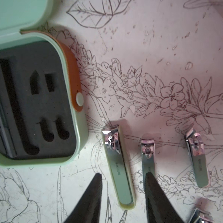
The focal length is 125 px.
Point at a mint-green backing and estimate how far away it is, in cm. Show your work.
Pixel: (117, 164)
Endpoints: (109, 125), (129, 209)
Span in the image = sqrt((129 - 109)^2 + (209 - 125)^2) = 86 px
True span ≈ 8.8 cm
Depth = focal length * true span / span in the image = 125 * 8.8 / 86 = 12.8 cm
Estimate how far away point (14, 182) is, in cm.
15.0
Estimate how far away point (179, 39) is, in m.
0.102
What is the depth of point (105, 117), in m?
0.121
